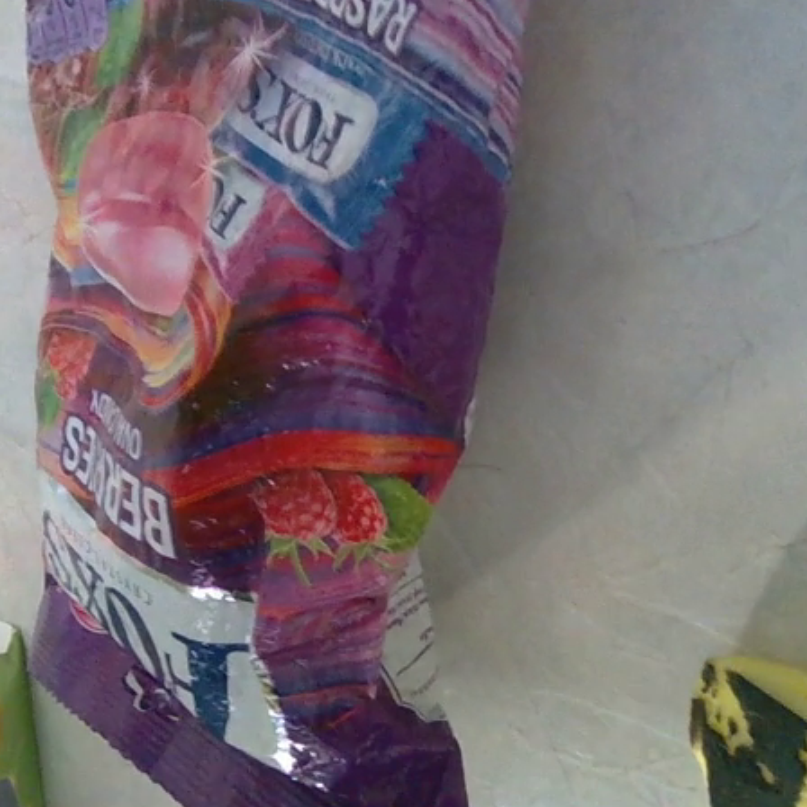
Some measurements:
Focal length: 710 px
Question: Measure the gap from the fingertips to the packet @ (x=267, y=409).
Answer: Straight-line range from the fingertips to the packet @ (x=267, y=409): 3.9 centimeters.

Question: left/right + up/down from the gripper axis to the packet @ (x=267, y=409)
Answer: The sideways and vertical offset from the gripper's axis to the packet @ (x=267, y=409) is 1.0 centimeters to the left and 3.4 centimeters up.

